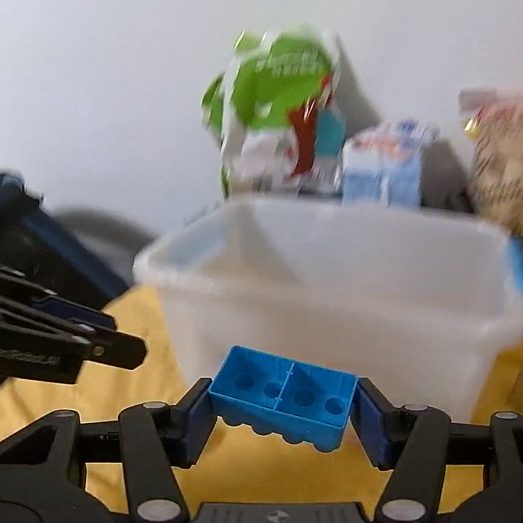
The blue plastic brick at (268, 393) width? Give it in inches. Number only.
0.9
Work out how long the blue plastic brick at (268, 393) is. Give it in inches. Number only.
1.7
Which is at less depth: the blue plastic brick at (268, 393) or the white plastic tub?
blue plastic brick
